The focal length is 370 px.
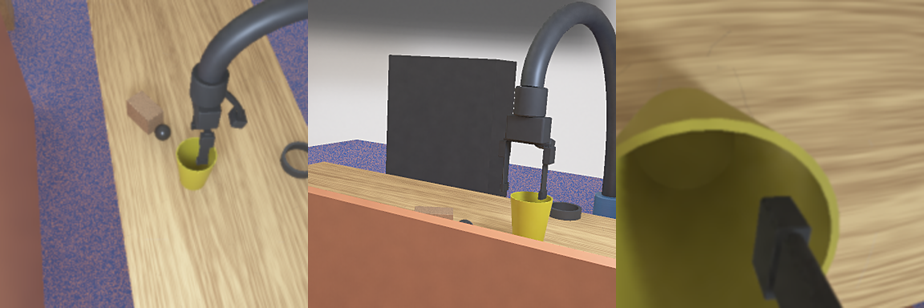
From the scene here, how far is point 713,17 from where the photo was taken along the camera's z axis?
0.188m

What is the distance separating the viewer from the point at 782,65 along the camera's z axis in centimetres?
20.9

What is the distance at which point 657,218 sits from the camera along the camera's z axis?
182 mm

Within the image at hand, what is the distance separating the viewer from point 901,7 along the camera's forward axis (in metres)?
0.217

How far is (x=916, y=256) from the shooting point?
0.302 meters

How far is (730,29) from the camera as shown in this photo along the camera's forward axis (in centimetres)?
19.3
